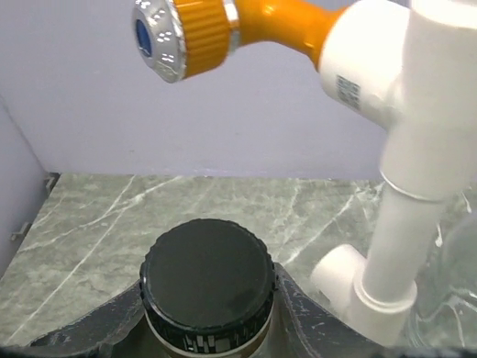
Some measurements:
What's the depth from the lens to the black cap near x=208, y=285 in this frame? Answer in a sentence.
Its depth is about 104mm.
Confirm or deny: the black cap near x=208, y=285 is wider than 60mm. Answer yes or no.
No.
